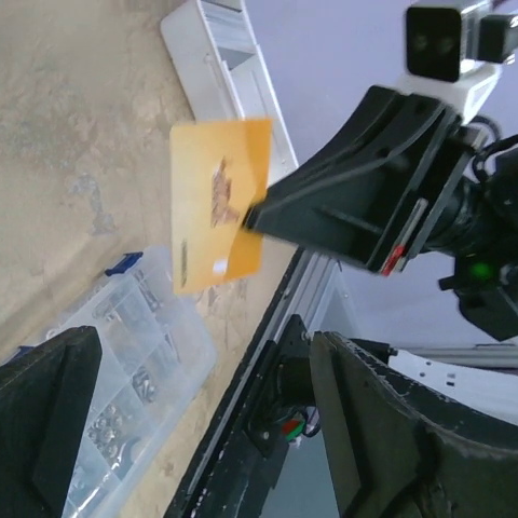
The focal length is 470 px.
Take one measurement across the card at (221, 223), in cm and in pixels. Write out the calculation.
Physical size ≈ 8.2 cm
Edges: (221, 121), (222, 283)
Size in pixels = √((222 − 221)² + (283 − 121)²) = 162 px
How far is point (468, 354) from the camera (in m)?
0.831
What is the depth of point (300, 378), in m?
0.593
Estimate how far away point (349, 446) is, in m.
0.108
